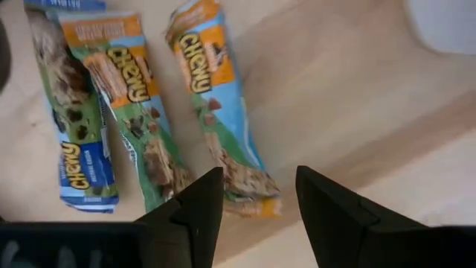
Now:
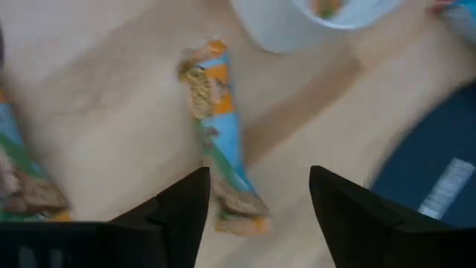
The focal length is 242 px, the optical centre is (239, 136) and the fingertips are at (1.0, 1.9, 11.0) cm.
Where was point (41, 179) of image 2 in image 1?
[186, 169]
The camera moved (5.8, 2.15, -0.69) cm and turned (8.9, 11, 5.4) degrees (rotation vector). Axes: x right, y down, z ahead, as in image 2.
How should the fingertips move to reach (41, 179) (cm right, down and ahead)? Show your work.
Same point in image 1: (186, 169)
Lens distortion: small
Corrected for the turn = (186, 169) rotated by (-8.9, -11, -5.4) degrees = (137, 220)
Shift in x = 137 - 41 = 96 px
Pixels from centre = 137 - 239 = -102 px
Depth = (focal length × move right - pixels from centre × move ahead) / shift = (242 × 5.8 - (-102) × (-0.69)) / 96 = (1403.6 - 70.38) / 96 = 1333.22 / 96 = 13.9 cm
Right of the camera ≈ -11.6 cm
Down from the camera ≈ 2.5 cm
From the fingertips = (right, down, depth) - fingertips = (-11.6, 2.5, 13.9) - (1.0, 1.9, 11.0) = (-12.6, 0.6, 2.9) cm
Would the fingertips close on that exact spot? no
